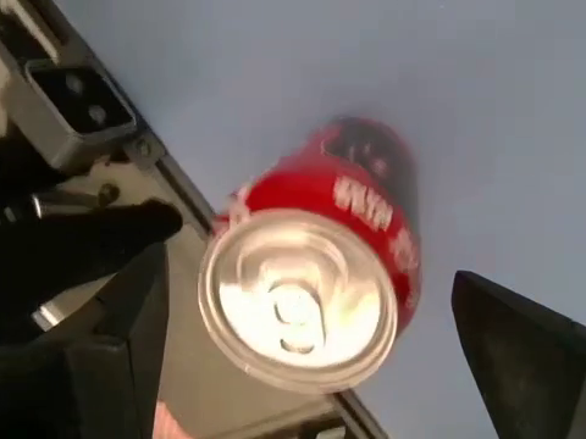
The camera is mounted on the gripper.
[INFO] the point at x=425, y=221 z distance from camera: 20.4 cm
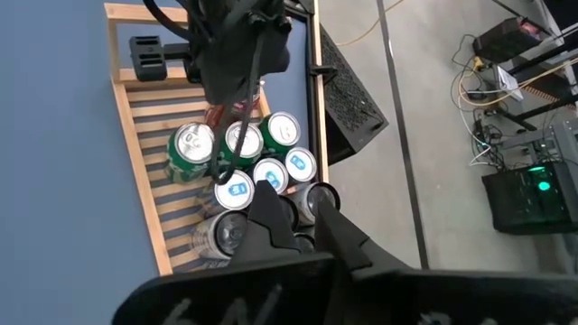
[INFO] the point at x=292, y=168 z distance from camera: 41.8 cm
